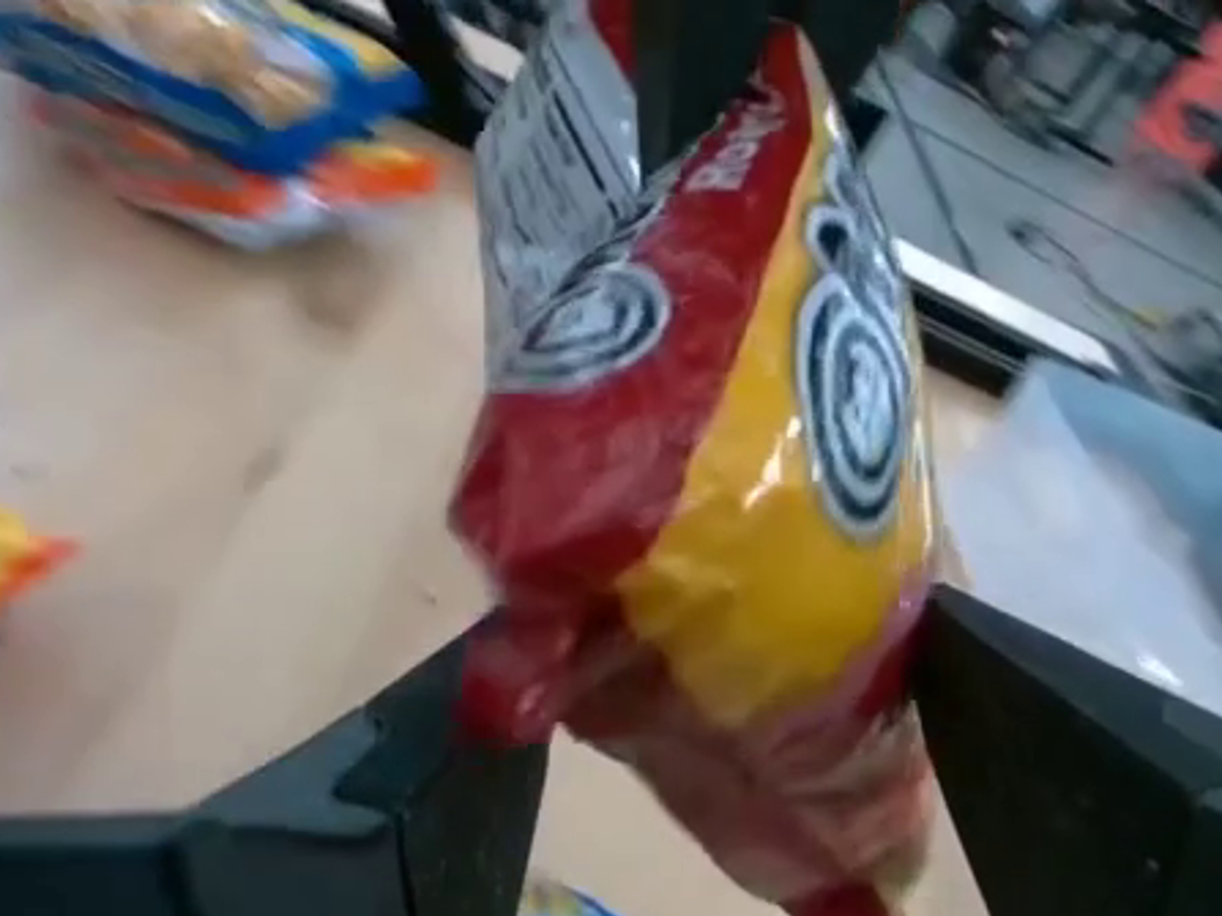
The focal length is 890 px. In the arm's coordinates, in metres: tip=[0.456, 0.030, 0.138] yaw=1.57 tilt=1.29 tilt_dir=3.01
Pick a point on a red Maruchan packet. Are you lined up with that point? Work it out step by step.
Red Maruchan packet: at (695, 507)
Spot straight below the gripper: (726, 646)
Error right in the picture ≈ -0.021 m
Error up in the picture ≈ -0.019 m (measured parallel to the ground, though from here the point appears above the landing spot)
Picture right, in the arm's axes = (cos(yaw), sin(yaw)) = (cos(1.57), sin(1.57)) = (0.001, 1.000)
Picture up, in the arm's axes = (-sin(yaw), cos(yaw)) = (-1.000, 0.001)
Move = error right · picture right + error up · picture up = -0.021 · (0.001, 1.000) + (-0.019) · (-1.000, 0.001) = (0.019, -0.021) m
Goal = tip + move = (0.456, 0.030) + (0.019, -0.021) = (0.475, 0.009) m
Length of the move = √(0.019² + (-0.021)²) = 0.028 m
Lined up (within 0.02 m)? 0.028 ≥ 0.02, so no
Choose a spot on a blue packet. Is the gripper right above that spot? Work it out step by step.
Blue packet: at (258, 77)
Spot straight below the gripper: (726, 646)
Error right in the picture ≈ -0.137 m
Error up in the picture ≈ 0.266 m
Picture right, in the arm's axes = (cos(yaw), sin(yaw)) = (cos(1.57), sin(1.57)) = (0.001, 1.000)
Picture up, in the arm's axes = (-sin(yaw), cos(yaw)) = (-1.000, 0.001)
Move = error right · picture right + error up · picture up = -0.137 · (0.001, 1.000) + 0.266 · (-1.000, 0.001) = (-0.266, -0.137) m
Goal = tip + move = (0.456, 0.030) + (-0.266, -0.137) = (0.190, -0.107) m
Length of the move = √((-0.266)² + (-0.137)²) = 0.299 m
Lined up (within 0.02 m)? 0.299 ≥ 0.02, so no
